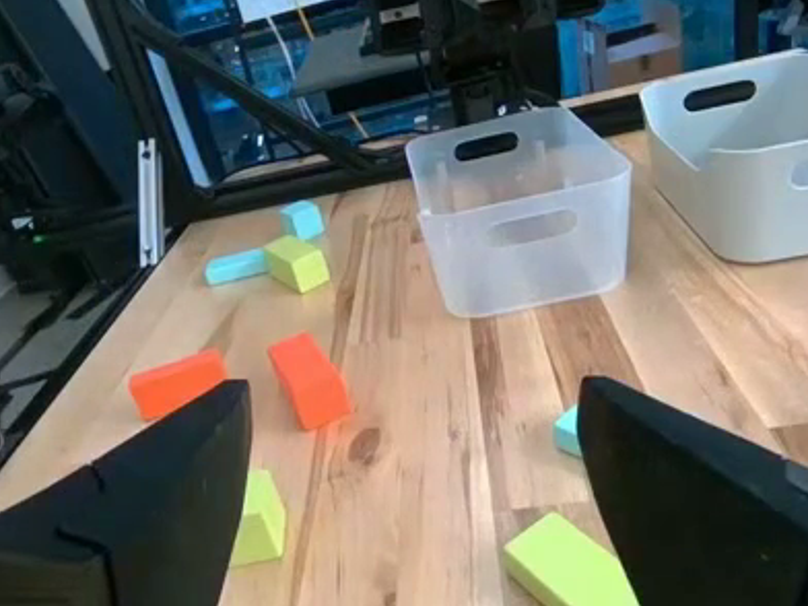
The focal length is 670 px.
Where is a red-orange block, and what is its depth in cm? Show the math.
Position in the image: (312, 380)
Opposite edges: (287, 391), (335, 367)
Size in pixels = sqrt((335 - 287)**2 + (391 - 367)**2) = 54 px
True size ~ 3.2 cm
Distance = focal length * true size / size in pixels = 670 * 3.2 / 54 = 39.7 cm
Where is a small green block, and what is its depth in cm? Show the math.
Position in the image: (260, 534)
Opposite edges: (256, 562), (272, 479)
Size in pixels = sqrt((272 - 256)**2 + (562 - 479)**2) = 85 px
True size ~ 3.9 cm
Distance = focal length * true size / size in pixels = 670 * 3.9 / 85 = 30.7 cm
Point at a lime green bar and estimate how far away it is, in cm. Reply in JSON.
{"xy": [563, 567], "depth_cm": 26.0}
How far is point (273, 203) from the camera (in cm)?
79.0
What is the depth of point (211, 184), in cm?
84.9
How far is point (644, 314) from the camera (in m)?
0.420
